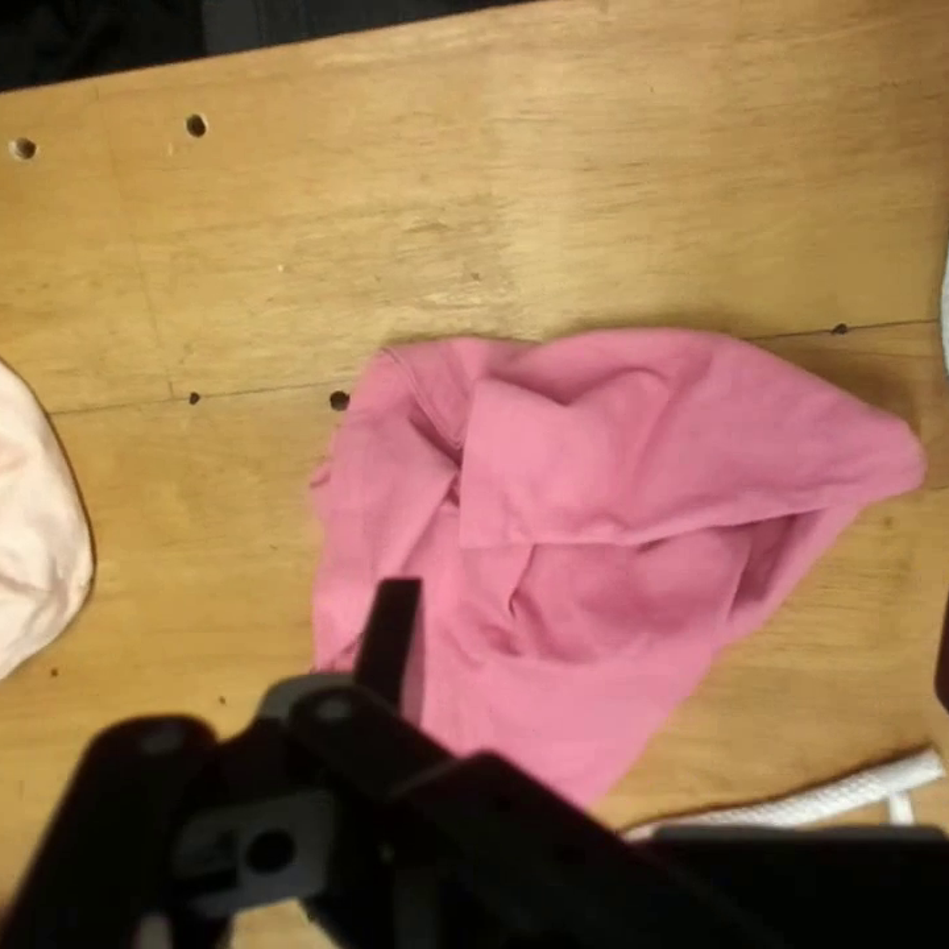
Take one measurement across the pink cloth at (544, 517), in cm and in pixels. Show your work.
Actual size ~ 20.3 cm
Edge pixels: (346, 417), (757, 625)
Size in the image = sqrt((757 - 346)**2 + (625 - 417)**2) = 461 px
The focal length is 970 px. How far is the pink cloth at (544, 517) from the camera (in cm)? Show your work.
Distance from the camera = focal length * actual size / size in the image = 970 * 20.3 / 461 = 42.7 cm
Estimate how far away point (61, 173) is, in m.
0.426
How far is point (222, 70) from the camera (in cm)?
40.2
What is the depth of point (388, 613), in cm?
14.1
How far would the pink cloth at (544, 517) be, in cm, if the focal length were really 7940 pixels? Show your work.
Distance from the camera = focal length * actual size / size in the image = 7940 * 20.3 / 461 = 349.6 cm
